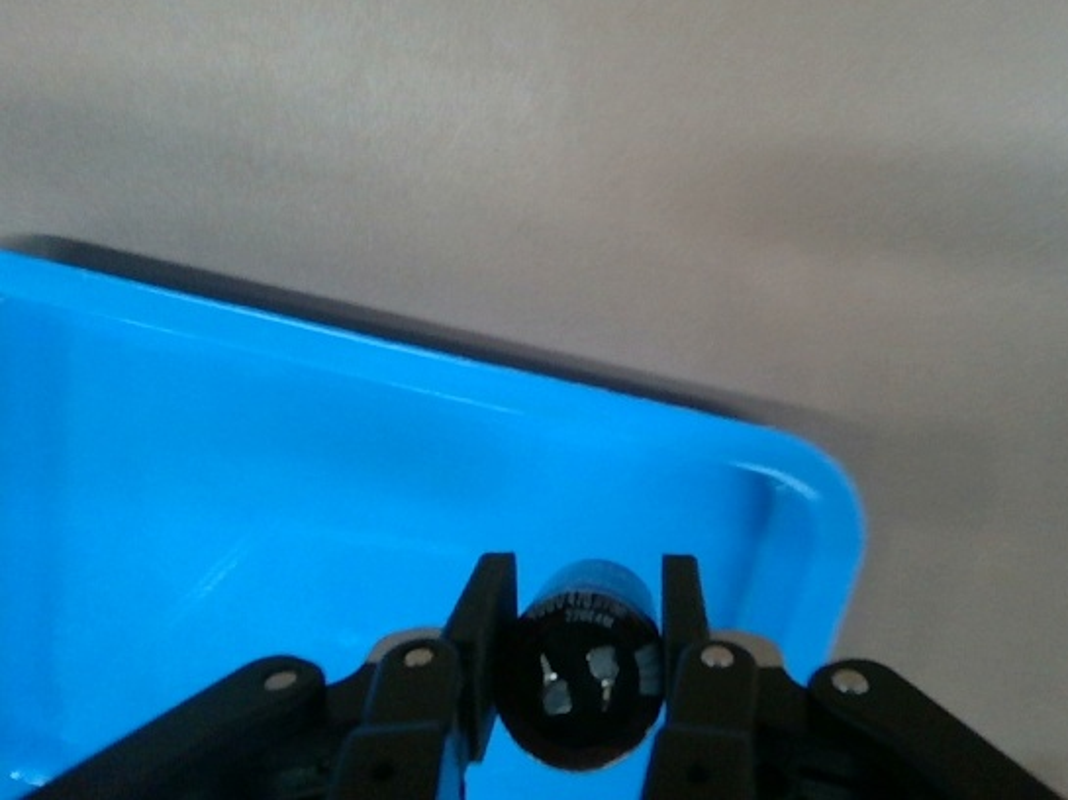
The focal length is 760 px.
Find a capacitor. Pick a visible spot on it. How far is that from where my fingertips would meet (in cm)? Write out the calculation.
Where the fingertips would meet: pixel (585, 625), depth ≈ 16.4 cm
Capacitor: pixel (575, 683), depth ≈ 12.4 cm
Ahead = object depth - fingertip depth = 12.4 - 16.4 = -4.0 cm
Right of the fingertips ≈ 0.1 cm
Down from the fingertips ≈ -0.6 cm
Distance = √(ahead² + right² + down²) = √((-4.0)² + 0.1² + (-0.6)²) = 4.0 cm
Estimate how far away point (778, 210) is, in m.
0.244
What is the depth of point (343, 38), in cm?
23.9
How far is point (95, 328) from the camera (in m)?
0.267
